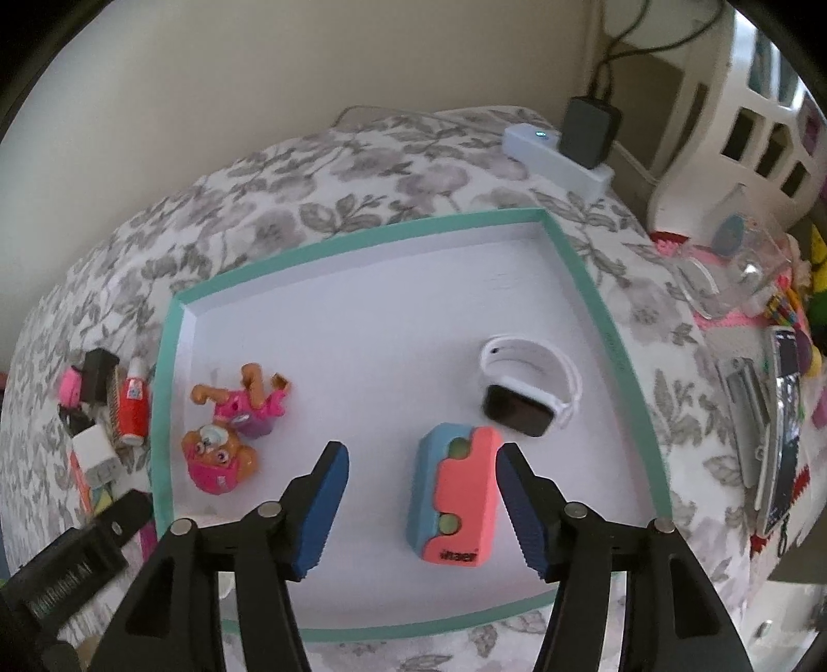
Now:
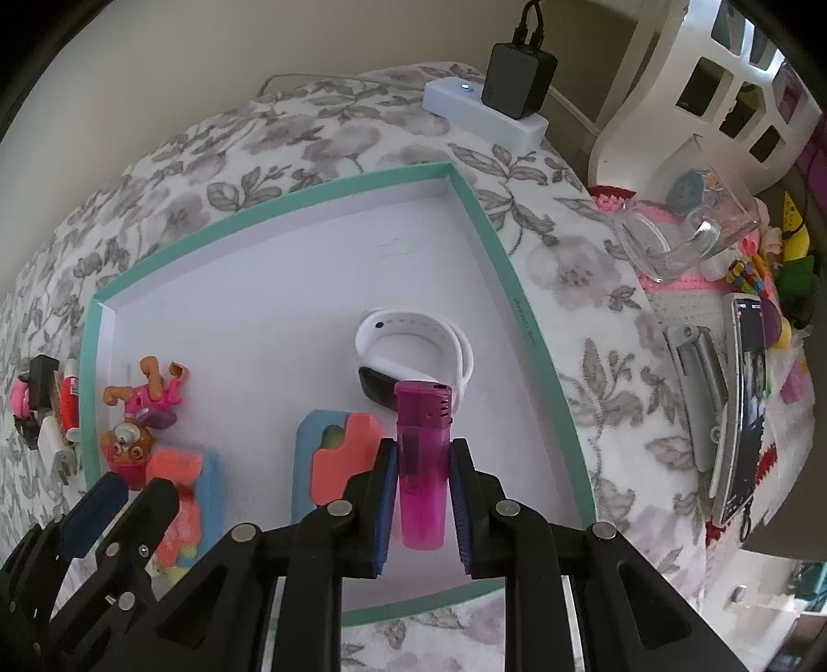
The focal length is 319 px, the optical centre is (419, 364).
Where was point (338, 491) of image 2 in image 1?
[462, 498]
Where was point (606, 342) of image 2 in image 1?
[672, 372]
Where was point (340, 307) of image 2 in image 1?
[453, 333]
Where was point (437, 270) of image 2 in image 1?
[536, 305]
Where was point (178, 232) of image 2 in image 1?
[269, 246]
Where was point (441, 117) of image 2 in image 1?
[519, 162]
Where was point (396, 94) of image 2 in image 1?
[474, 136]
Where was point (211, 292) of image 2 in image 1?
[316, 308]
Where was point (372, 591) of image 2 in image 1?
[473, 597]
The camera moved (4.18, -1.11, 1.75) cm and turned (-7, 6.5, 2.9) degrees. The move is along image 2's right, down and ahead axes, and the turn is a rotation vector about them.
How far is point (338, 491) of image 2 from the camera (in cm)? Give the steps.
Same point in image 1: (462, 498)
Lens distortion: too large to triangulate
Depth ~ 12.7 cm
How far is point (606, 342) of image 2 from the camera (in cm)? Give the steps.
Same point in image 1: (672, 372)
Lens distortion: too large to triangulate
Depth ~ 17.6 cm
